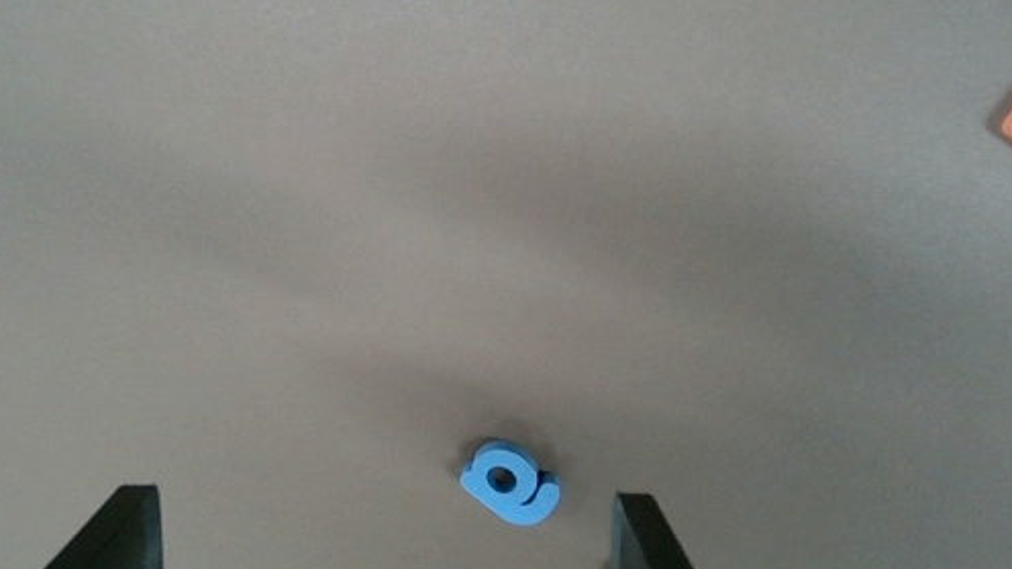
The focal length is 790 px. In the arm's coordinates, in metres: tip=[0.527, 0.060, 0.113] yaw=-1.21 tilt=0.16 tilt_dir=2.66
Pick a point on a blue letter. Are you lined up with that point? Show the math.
Blue letter: pixel (511, 484)
Spot straight below the gripper: (449, 342)
Offset right in the picture ≈ 0.022 m
Offset up in the picture ≈ -0.053 m
Picture right, in the arm's axes = (cos(yaw), sin(yaw)) = (cos(-1.21), sin(-1.21)) = (0.353, -0.936)
Picture up, in the arm's axes = (-sin(yaw), cos(yaw)) = (0.936, 0.353)
Move = offset right × picture right + offset up × picture up = 0.022 × (0.353, -0.936) + (-0.053) × (0.936, 0.353) = (-0.042, -0.039) m
New position = tip + move = (0.527, 0.060) + (-0.042, -0.039) = (0.485, 0.021) m
Distance to move = √((-0.042)² + (-0.039)²) = 0.057 m
Lined up (within 0.02 m)? 0.057 ≥ 0.02, so no
